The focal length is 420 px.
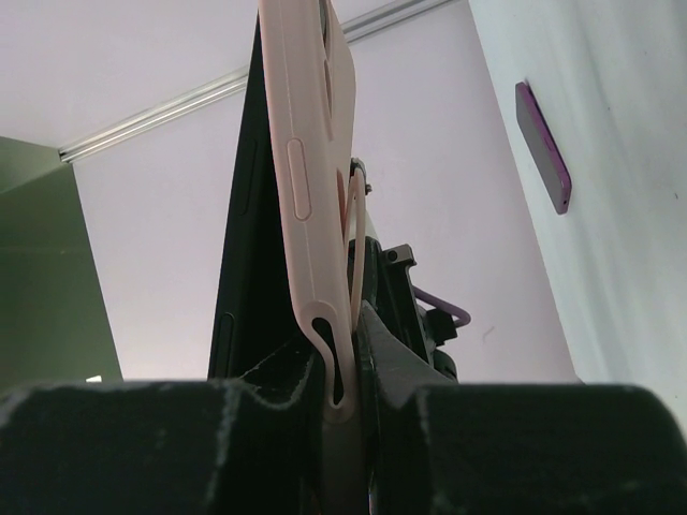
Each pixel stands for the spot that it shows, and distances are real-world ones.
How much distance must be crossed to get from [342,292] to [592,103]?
0.307 m

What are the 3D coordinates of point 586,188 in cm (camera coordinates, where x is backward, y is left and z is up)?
(-37.4, -21.5, 5.9)

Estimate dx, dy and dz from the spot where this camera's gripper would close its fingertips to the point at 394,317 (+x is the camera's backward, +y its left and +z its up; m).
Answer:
(-0.053, -0.024, -0.013)

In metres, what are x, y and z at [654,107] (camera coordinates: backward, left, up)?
(-0.231, -0.170, 0.081)

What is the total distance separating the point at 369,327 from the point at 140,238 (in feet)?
3.006

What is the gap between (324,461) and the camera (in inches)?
3.63

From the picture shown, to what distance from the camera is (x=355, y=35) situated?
2.518 feet

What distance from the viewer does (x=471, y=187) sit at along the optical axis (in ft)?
2.429

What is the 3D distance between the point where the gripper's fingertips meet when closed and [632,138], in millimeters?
233

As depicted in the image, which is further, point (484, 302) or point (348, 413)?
point (484, 302)

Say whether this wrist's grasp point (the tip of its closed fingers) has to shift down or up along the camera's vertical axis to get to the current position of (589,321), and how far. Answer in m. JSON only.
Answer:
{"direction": "down", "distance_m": 0.061}

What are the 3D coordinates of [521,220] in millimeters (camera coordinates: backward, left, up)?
(-721, -300, 59)

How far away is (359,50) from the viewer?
787mm

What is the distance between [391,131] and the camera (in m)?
0.775

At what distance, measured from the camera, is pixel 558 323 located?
0.707m

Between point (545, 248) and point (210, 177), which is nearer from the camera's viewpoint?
point (545, 248)

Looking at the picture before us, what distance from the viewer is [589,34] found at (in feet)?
0.935

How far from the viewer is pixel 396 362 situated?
9.0 cm

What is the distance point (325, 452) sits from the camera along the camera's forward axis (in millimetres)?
92

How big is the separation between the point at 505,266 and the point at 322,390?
69.2cm

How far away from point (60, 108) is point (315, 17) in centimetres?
89.1

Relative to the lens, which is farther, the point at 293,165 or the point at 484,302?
the point at 484,302

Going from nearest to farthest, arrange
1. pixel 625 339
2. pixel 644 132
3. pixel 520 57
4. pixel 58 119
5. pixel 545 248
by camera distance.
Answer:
pixel 644 132 → pixel 625 339 → pixel 520 57 → pixel 545 248 → pixel 58 119

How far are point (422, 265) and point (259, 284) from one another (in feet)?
2.145

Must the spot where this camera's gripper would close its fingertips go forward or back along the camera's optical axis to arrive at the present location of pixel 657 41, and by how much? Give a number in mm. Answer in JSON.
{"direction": "forward", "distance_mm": 63}

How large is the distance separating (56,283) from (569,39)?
1819 mm

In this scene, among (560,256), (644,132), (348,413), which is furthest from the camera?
(560,256)
